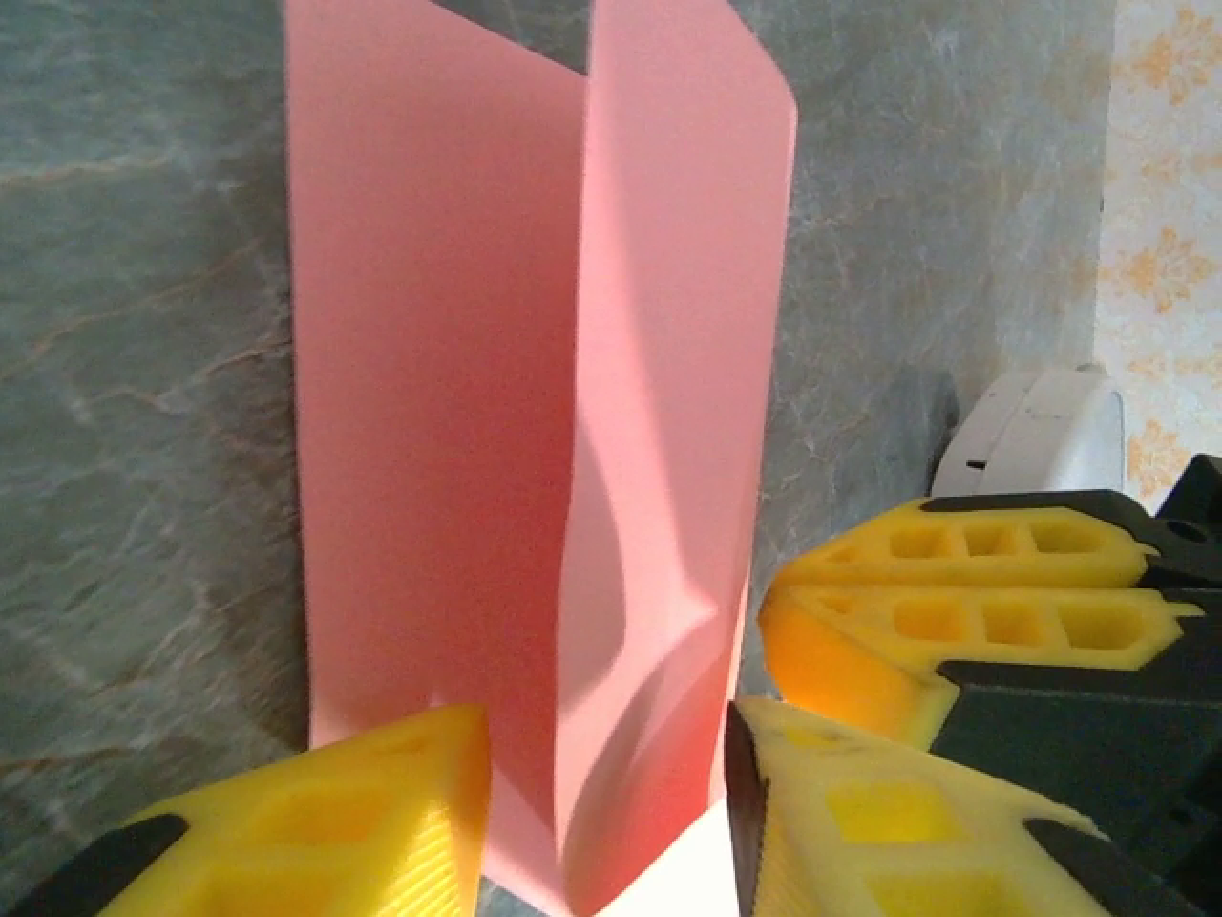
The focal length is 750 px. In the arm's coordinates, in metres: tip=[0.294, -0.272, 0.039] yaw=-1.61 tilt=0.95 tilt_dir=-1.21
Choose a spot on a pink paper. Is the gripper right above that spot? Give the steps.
Pink paper: pixel (524, 405)
Where the gripper would land: (594, 732)
Gap right in the picture: about 0.006 m (measured in the arm's xy plane; from this camera angle, the point appears left of the landing spot)
Gap up in the picture: about 0.040 m
Picture right, in the arm's axes = (cos(yaw), sin(yaw)) = (cos(-1.61), sin(-1.61)) = (-0.039, -0.999)
Picture up, in the arm's axes = (-sin(yaw), cos(yaw)) = (0.999, -0.039)
Move = gap right * picture right + gap up * picture up = 0.006 * (-0.039, -0.999) + 0.040 * (0.999, -0.039) = (0.040, -0.008) m
New position = tip + move = (0.294, -0.272) + (0.040, -0.008) = (0.334, -0.280) m
Length of the move = sqrt(0.040^2 + (-0.008)^2) = 0.041 m
Lined up (within 0.02 m)? 0.041 >= 0.02, so no
